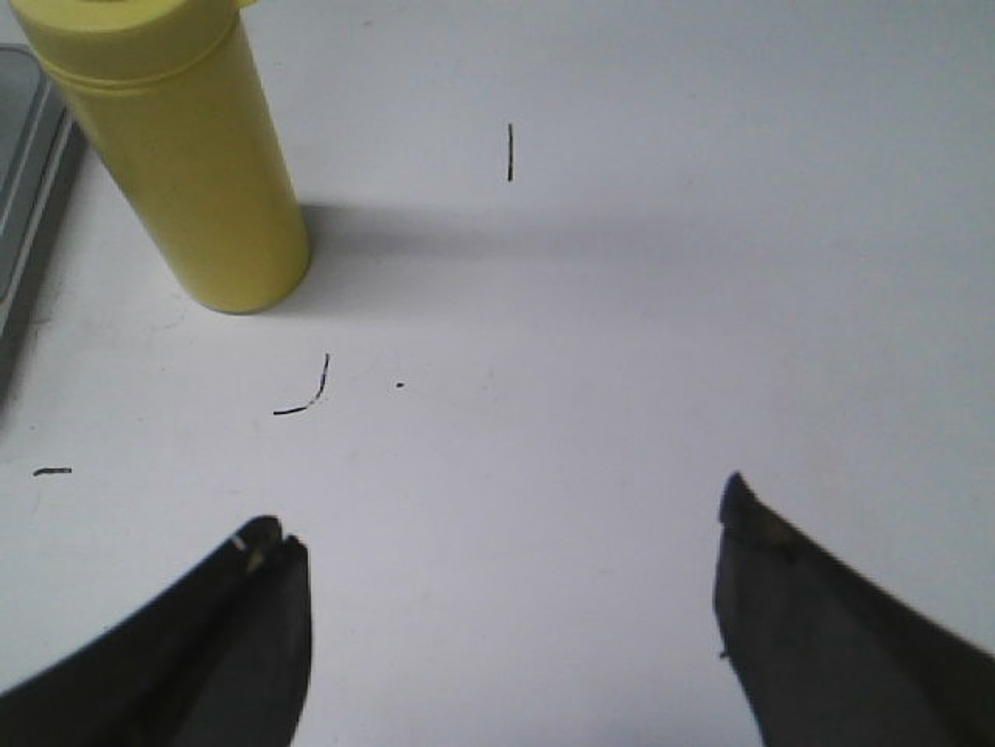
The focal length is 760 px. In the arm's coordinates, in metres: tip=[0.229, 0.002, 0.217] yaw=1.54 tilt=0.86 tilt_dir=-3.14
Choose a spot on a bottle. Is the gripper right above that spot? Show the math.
Bottle: at (157, 78)
Going straight down, the gripper lands at: (531, 691)
Error right in the image ≈ -0.103 m
Error up in the image ≈ 0.162 m
Image right, in the arm's axes = (cos(yaw), sin(yaw)) = (cos(1.54), sin(1.54)) = (0.031, 1.000)
Image up, in the arm's axes = (-sin(yaw), cos(yaw)) = (-1.000, 0.031)
Move = error right × image right + error up × image up = -0.103 × (0.031, 1.000) + 0.162 × (-1.000, 0.031) = (-0.165, -0.098) m
New position = tip + move = (0.229, 0.002) + (-0.165, -0.098) = (0.064, -0.096) m
Distance to move = √((-0.165)² + (-0.098)²) = 0.192 m
Lined up (within 0.02 m)? 0.192 ≥ 0.02, so no
